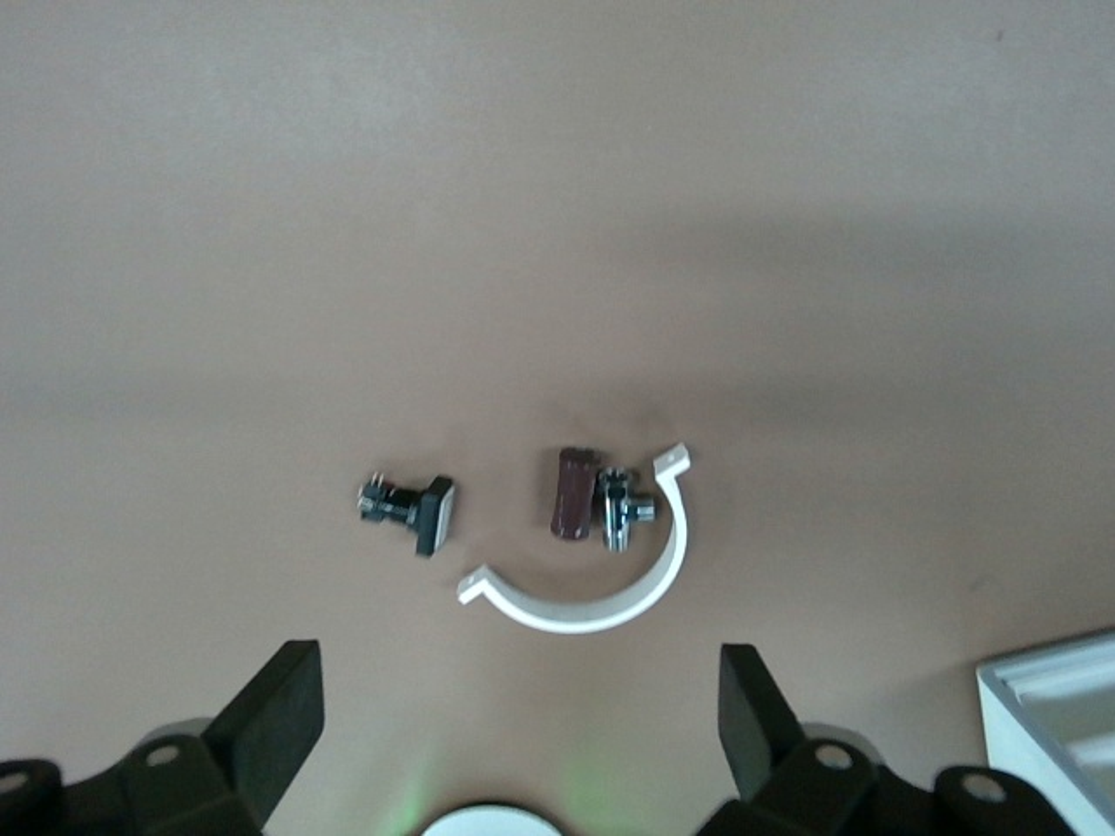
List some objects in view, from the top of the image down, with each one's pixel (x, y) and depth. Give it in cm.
- brown cylinder: [579, 467]; 45.6 cm
- metal pipe fitting: [622, 507]; 47.1 cm
- white curved plastic part: [556, 617]; 51.4 cm
- white plastic container: [1049, 713]; 53.3 cm

